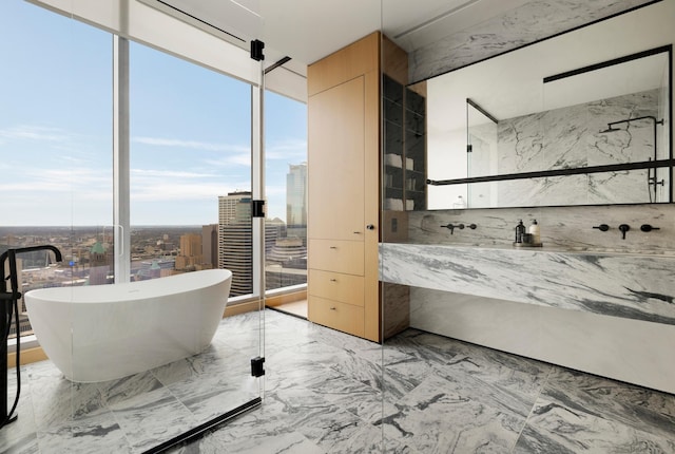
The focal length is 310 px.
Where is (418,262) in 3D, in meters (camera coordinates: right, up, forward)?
(0.56, -0.24, 2.13)

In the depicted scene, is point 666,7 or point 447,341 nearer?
point 666,7

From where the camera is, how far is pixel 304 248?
3.11m

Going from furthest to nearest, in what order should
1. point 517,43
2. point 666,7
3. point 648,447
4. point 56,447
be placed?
point 517,43
point 666,7
point 648,447
point 56,447

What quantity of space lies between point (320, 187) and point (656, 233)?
2253 mm

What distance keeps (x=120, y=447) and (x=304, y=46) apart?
2841 mm

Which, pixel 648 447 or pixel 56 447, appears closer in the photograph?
pixel 56 447

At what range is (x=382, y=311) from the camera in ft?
7.91

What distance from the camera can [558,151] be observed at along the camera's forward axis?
1957 mm

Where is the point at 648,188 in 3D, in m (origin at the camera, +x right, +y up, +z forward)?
(1.68, 0.21, 1.68)

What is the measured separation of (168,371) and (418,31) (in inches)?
109

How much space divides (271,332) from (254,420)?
1223 millimetres

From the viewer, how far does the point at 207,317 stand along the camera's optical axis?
61.0 inches

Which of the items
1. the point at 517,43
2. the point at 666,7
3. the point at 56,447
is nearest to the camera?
the point at 56,447

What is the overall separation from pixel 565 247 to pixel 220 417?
2.16 meters

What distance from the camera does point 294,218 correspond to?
3.26 metres

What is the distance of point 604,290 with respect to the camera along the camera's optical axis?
1432mm

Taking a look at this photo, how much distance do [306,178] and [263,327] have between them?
170 centimetres

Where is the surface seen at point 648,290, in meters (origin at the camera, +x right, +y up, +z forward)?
(1.34, -0.27, 1.33)

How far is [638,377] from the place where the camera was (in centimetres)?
177

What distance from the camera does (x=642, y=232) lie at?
5.57 ft

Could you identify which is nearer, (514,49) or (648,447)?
(648,447)

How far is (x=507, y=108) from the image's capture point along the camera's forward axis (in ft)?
7.13
